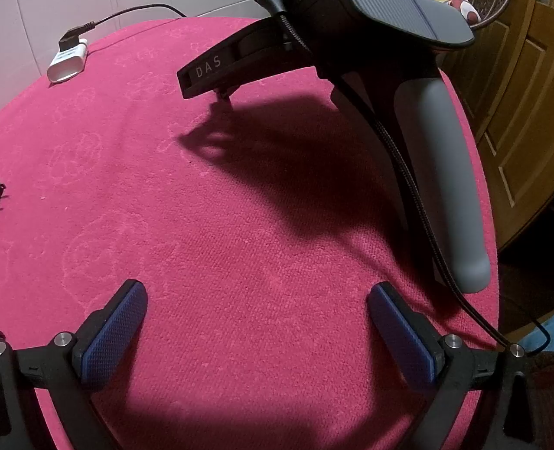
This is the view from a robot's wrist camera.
Query: Range to the surface at (321, 121)?
Result: 18.7 cm
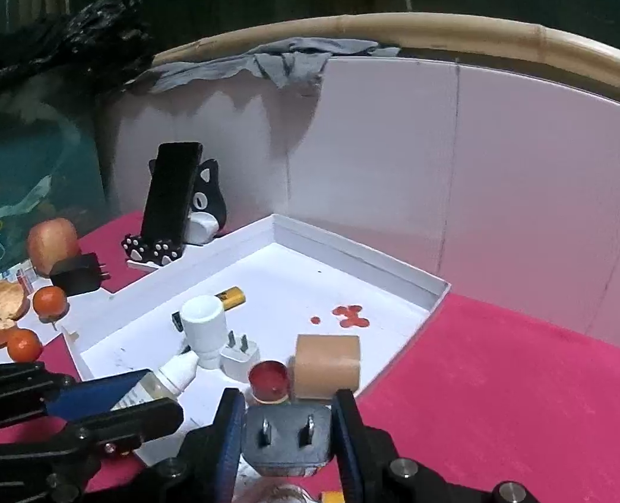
Query: Range to the grey two-prong plug adapter @ (284, 439)?
Result: 10.0 cm
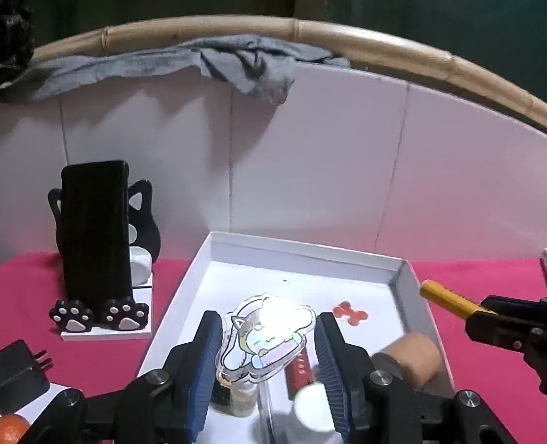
Query: Range to the tray @ (192, 281)?
Result: 30.9 cm
